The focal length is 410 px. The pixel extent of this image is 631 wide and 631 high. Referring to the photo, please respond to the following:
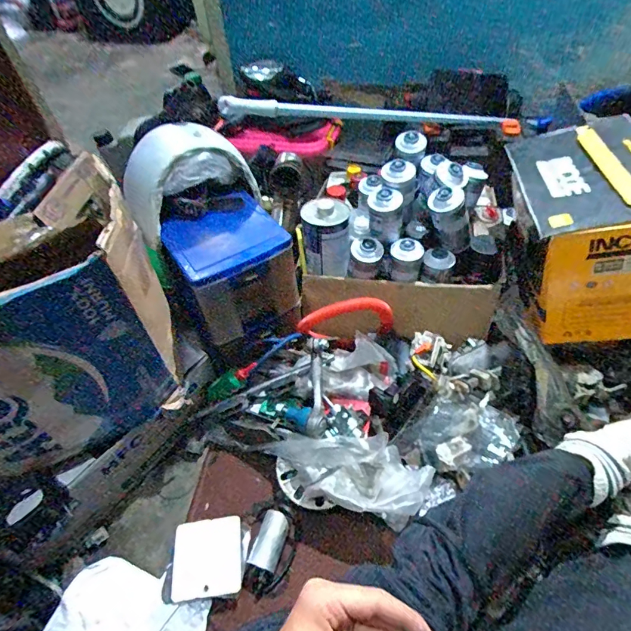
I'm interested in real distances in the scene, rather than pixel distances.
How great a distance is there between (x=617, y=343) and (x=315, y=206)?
589 mm

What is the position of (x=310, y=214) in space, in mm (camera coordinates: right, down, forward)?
(-10, -197, 791)

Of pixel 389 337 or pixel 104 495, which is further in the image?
pixel 389 337

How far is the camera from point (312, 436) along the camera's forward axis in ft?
2.23

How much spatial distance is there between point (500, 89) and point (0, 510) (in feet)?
4.31

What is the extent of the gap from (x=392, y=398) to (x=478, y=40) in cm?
89.3

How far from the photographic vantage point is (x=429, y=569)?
0.48 m

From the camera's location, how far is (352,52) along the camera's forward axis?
106.5 centimetres

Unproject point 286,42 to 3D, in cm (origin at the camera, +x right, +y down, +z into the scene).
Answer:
(-7.3, -68.7, 101.9)

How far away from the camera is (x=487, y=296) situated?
0.79 m

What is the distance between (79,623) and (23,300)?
48.5 cm

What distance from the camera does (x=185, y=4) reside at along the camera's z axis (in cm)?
209.4

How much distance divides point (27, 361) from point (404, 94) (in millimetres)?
1074

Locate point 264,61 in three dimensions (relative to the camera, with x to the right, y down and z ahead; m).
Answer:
(-0.130, -0.646, 1.029)

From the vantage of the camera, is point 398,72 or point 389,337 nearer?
point 389,337

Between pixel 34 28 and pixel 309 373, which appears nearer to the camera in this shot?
pixel 309 373

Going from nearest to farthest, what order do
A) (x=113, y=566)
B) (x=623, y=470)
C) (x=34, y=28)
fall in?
(x=623, y=470), (x=113, y=566), (x=34, y=28)

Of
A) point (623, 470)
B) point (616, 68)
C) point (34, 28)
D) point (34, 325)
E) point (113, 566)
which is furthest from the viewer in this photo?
point (34, 28)

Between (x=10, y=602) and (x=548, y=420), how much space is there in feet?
2.84

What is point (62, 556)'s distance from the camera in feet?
2.11

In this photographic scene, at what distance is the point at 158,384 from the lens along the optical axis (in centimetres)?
63.9

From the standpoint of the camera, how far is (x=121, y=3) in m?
1.85

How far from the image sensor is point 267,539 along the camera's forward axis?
63.7 cm
